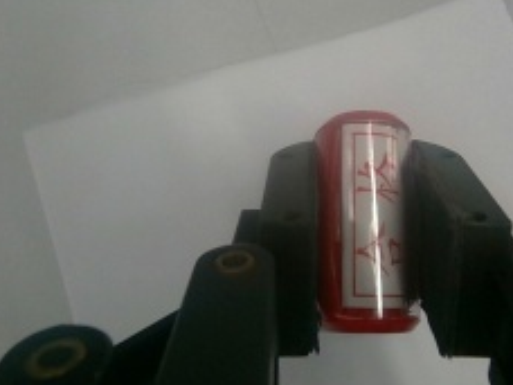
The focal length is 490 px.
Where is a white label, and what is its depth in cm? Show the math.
Pixel: (374, 142)
Edges: (370, 307), (375, 124)
Span in the image = sqrt((375 - 370)**2 + (307 - 124)**2) = 183 px
Real span ~ 3.4 cm
Depth = focal length * real span / span in the image = 490 * 3.4 / 183 = 9.1 cm
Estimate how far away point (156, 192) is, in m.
0.135
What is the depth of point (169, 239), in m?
0.132
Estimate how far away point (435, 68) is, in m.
0.148
